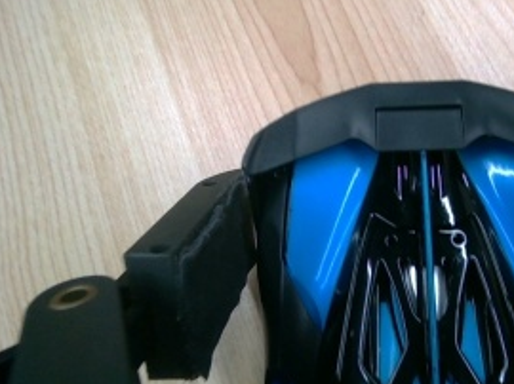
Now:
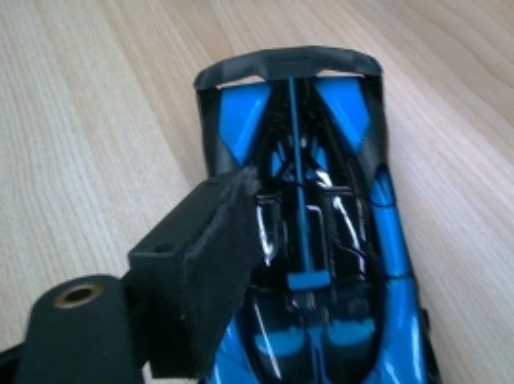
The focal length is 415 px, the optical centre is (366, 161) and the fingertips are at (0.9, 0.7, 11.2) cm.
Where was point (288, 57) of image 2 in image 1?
[416, 104]
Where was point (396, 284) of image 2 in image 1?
out of view
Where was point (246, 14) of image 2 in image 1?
out of view
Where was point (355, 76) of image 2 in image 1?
out of view
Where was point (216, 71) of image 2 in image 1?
[286, 132]
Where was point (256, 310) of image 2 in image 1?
out of view
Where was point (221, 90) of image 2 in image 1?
[293, 163]
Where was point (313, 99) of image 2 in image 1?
[454, 188]
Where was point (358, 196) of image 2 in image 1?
out of view
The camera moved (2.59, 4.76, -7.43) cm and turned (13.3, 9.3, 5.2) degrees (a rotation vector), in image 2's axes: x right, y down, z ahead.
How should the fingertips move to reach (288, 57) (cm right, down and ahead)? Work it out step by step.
Same point in image 1: (416, 104)
Lens distortion: small
With the camera's turn undone = (416, 104) rotated by (-13.3, -9.3, -5.2) degrees = (347, 200)
Disparity in y = 200 − 57 = 143 px
Pixels from centre = 200 − 161 = 39 px
Depth = (focal length × move down − pixels from centre × move ahead) / disparity = (415 × 4.76 − 39 × (-7.43)) / 143 = (1975.4 − (-289.77)) / 143 = 2265.17 / 143 = 15.8 cm
Right of the camera = (x − centre x) × depth / focal length = (288 − 366) × 15.8 / 415 = -3.0 cm
Down from the camera = (y − centre y) × depth / focal length = (57 − 161) × 15.8 / 415 = -4.0 cm
Offset = (right, down, depth) − fingertips = (-3.0, -4.0, 15.8) − (0.9, 0.7, 11.2) = (-3.9, -4.7, 4.6) cm
Would closing now pinch that exact spot? no
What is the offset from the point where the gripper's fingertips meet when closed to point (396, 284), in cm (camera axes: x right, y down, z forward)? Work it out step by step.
Same point in image 1: out of view, so can't triangulate
Depth by eye ≈ 12.7 cm
Right of the camera = (x − centre x) × depth / focal length = (396 − 366) × 12.7 / 415 = 0.9 cm
Down from the camera = (y − centre y) × depth / focal length = (284 − 161) × 12.7 / 415 = 3.8 cm
Offset = (right, down, depth) − fingertips = (0.9, 3.8, 12.7) − (0.9, 0.7, 11.2) = (0.0, 3.1, 1.5) cm
Would closing now pinch that exact spot? no
